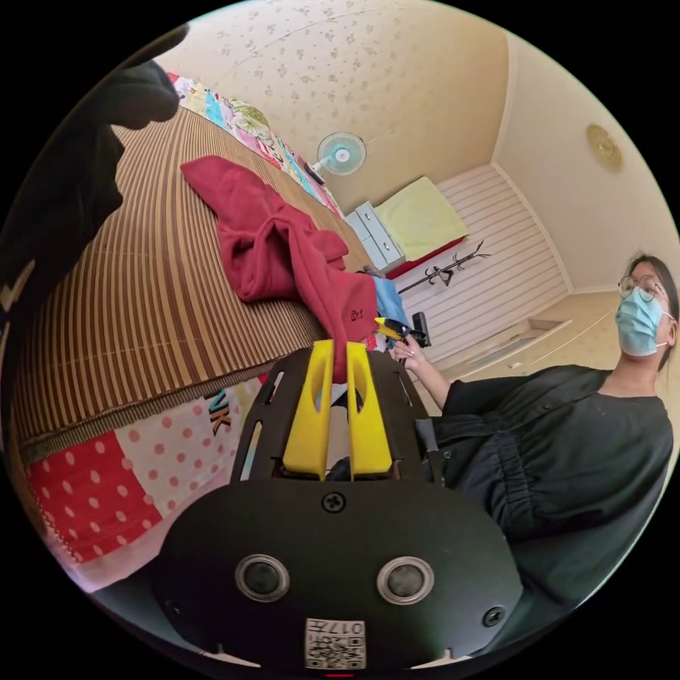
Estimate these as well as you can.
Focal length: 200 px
Of the spot at pixel (317, 187) and the spot at pixel (352, 187), the one sitting further away is the spot at pixel (352, 187).
The depth of the spot at pixel (394, 299) is 105 centimeters.
The direct distance between the spot at pixel (205, 222) and the spot at pixel (352, 187) works out to 273 centimeters.
The spot at pixel (475, 229) is at a depth of 243 centimeters.
The spot at pixel (443, 290) has a depth from the camera of 283 centimeters.
The spot at pixel (404, 227) is at a depth of 255 centimeters.
From the viewpoint of this photo, the spot at pixel (205, 222) is 26 centimeters away.
The real-world distance between the spot at pixel (475, 229) and the spot at pixel (317, 187) is approximately 263 centimeters.
